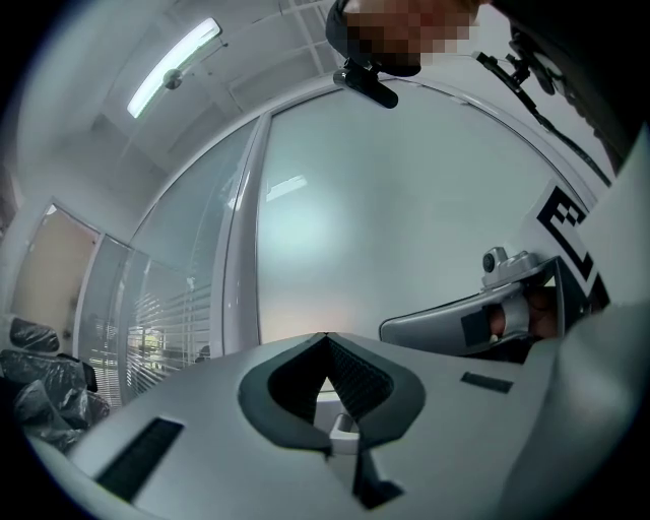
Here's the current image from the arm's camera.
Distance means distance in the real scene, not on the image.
range the point at (246, 126) to the point at (254, 311): 1100 millimetres
range the point at (247, 321) to the point at (312, 281): 122 millimetres
range the point at (265, 226) to the point at (233, 141): 776 millimetres
the point at (246, 126) observed depth: 714 millimetres
range to the point at (233, 141): 657 millimetres
